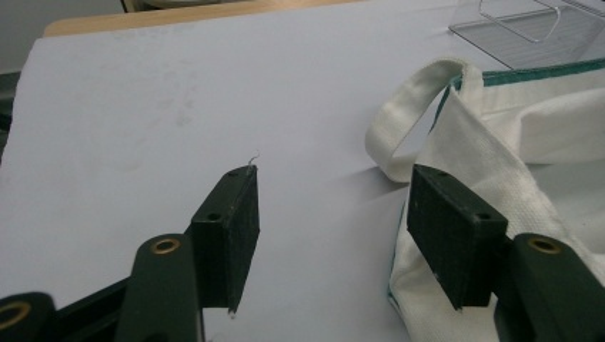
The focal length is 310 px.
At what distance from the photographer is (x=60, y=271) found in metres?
0.16

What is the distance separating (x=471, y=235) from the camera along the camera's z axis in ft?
0.23

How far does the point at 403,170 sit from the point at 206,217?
0.550 feet

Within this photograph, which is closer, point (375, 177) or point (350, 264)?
point (350, 264)

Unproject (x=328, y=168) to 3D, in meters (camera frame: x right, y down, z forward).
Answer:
(0.019, -0.002, 0.223)

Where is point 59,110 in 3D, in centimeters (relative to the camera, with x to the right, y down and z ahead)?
(-19.8, -5.0, 25.0)

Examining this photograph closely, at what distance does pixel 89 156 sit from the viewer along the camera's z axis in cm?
22.0

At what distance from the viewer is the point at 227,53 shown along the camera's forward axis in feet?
1.06

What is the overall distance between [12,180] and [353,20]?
37.2 centimetres

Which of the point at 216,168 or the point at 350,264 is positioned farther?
the point at 216,168

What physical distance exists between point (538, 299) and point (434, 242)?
3.5cm

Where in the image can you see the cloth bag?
(514, 143)

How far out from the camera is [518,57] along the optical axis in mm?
339

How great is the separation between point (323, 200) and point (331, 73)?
0.509 ft

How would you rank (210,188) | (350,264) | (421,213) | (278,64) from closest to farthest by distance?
1. (421,213)
2. (350,264)
3. (210,188)
4. (278,64)

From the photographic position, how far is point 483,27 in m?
0.38

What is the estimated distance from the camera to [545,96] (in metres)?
0.18

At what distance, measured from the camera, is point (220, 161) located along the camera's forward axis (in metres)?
0.22
